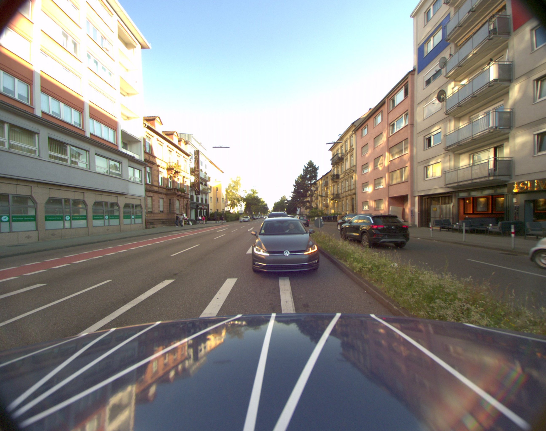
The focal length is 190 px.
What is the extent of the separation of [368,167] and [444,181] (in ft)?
43.7

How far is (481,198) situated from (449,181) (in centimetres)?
307

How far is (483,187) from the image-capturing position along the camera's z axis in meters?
12.8

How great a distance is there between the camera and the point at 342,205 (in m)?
39.6

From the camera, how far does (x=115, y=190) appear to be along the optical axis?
18477mm

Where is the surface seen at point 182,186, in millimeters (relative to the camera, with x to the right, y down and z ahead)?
(-15976, -5415, 33549)

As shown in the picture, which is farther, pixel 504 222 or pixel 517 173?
pixel 504 222

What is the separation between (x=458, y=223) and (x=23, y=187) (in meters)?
30.2

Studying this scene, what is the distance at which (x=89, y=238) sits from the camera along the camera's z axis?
15340 millimetres

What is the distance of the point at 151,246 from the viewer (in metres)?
11.4

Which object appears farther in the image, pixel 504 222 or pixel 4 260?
pixel 504 222

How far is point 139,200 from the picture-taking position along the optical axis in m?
22.5

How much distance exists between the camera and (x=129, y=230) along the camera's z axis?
2078 centimetres

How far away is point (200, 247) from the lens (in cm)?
1061

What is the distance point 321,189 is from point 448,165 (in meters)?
40.9

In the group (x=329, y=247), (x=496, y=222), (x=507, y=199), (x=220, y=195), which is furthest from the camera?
(x=220, y=195)

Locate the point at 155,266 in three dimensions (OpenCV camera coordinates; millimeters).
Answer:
(-4204, 1722, 6786)

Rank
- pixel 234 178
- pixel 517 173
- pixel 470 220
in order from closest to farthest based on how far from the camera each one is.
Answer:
pixel 517 173 → pixel 470 220 → pixel 234 178

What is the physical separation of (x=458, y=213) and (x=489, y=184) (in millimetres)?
3241

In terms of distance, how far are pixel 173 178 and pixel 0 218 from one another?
2037 centimetres

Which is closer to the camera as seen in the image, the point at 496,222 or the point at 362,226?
the point at 362,226

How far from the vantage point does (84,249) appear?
439 inches

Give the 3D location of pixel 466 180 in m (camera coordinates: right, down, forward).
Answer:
(13.17, -2.56, 13.10)
